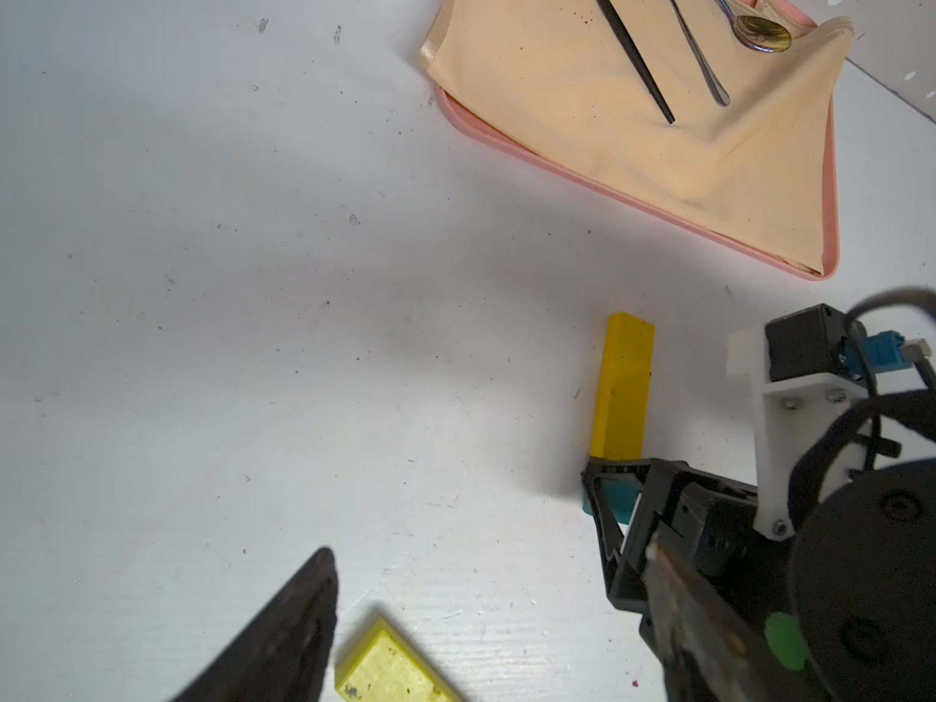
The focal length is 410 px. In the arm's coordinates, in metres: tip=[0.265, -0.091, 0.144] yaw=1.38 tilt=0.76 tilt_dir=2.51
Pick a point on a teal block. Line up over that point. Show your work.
Teal block: at (617, 508)
Where the gripper would land: (393, 483)
Error right in the picture ≈ 0.112 m
Error up in the picture ≈ -0.013 m
Picture right, in the arm's axes = (cos(yaw), sin(yaw)) = (cos(1.38), sin(1.38)) = (0.190, 0.982)
Picture up, in the arm's axes = (-sin(yaw), cos(yaw)) = (-0.982, 0.190)
Move = error right × picture right + error up × picture up = 0.112 × (0.190, 0.982) + (-0.013) × (-0.982, 0.190) = (0.034, 0.108) m
New position = tip + move = (0.265, -0.091) + (0.034, 0.108) = (0.299, 0.017) m
Distance to move = √(0.034² + 0.108²) = 0.113 m
Lined up already (within 0.02 m)? 0.113 ≥ 0.02, so no
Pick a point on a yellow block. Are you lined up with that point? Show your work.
Yellow block: at (621, 391)
Where the gripper would land: (393, 483)
Error right in the picture ≈ 0.138 m
Error up in the picture ≈ 0.047 m
Picture right, in the arm's axes = (cos(yaw), sin(yaw)) = (cos(1.38), sin(1.38)) = (0.190, 0.982)
Picture up, in the arm's axes = (-sin(yaw), cos(yaw)) = (-0.982, 0.190)
Move = error right × picture right + error up × picture up = 0.138 × (0.190, 0.982) + 0.047 × (-0.982, 0.190) = (-0.020, 0.144) m
New position = tip + move = (0.265, -0.091) + (-0.020, 0.144) = (0.245, 0.053) m
Distance to move = √((-0.020)² + 0.144²) = 0.145 m
Lined up (within 0.02 m)? 0.145 ≥ 0.02, so no
